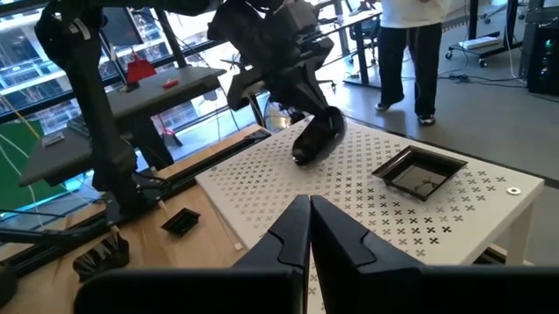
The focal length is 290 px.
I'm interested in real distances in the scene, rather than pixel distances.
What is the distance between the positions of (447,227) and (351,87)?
3.460 m

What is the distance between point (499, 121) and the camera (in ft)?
6.801

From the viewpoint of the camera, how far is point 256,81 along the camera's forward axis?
0.332 m

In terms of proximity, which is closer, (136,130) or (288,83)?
(288,83)

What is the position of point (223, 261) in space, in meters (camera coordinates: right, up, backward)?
(-0.092, -0.172, -0.469)

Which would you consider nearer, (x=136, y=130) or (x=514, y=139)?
(x=136, y=130)

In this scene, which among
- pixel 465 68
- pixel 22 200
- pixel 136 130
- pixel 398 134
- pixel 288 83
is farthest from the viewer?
pixel 465 68

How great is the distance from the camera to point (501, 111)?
2175mm

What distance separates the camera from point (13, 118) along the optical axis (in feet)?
9.081

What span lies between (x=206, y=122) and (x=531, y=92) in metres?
3.336

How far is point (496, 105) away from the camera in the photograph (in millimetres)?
2267

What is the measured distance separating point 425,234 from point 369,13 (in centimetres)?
306.9

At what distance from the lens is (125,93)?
1.282 metres

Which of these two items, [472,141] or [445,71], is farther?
[445,71]

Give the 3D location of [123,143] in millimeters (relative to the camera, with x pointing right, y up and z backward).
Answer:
(-331, 28, -610)

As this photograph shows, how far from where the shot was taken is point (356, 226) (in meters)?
0.077

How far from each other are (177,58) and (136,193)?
1.062m

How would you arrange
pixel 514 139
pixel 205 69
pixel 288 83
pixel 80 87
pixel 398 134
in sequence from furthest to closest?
pixel 398 134 → pixel 514 139 → pixel 205 69 → pixel 80 87 → pixel 288 83

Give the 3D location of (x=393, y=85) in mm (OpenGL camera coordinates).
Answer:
(978, 614, -2426)

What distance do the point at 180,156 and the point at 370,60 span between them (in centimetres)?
260.0

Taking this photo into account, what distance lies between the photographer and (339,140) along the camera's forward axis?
1.178 feet

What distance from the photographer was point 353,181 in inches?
11.93

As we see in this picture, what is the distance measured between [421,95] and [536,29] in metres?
1.019
